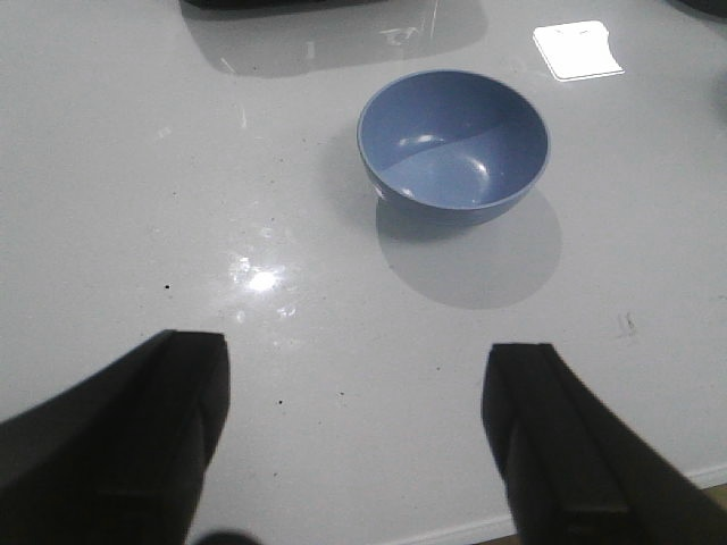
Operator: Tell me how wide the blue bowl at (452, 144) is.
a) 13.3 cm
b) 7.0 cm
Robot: a
